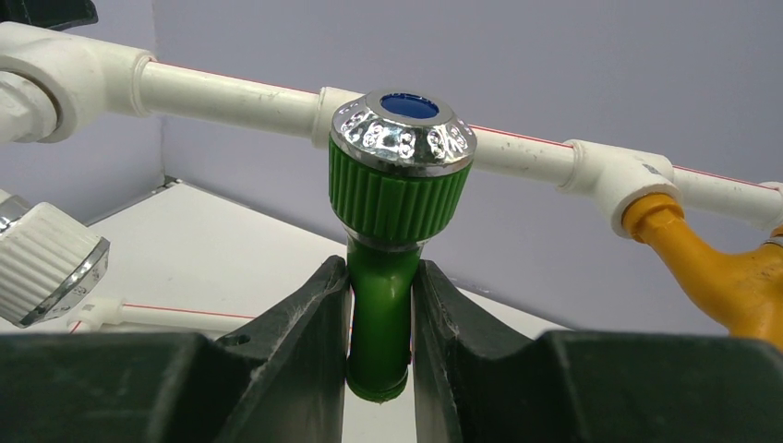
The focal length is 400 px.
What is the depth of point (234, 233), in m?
0.733
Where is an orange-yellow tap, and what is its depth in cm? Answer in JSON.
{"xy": [729, 281], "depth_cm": 16.4}
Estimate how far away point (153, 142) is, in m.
0.808
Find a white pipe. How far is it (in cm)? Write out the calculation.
Position in the image: (186, 92)
Opposite edges: (139, 84), (315, 115)
Size in pixels = √((315 - 139)² + (115 - 84)²) = 179 px
Physical size ≈ 8.4 cm
Distance from the camera = focal length × physical size / size in pixels = 400 × 8.4 / 179 = 18.8 cm
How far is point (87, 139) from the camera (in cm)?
66.8
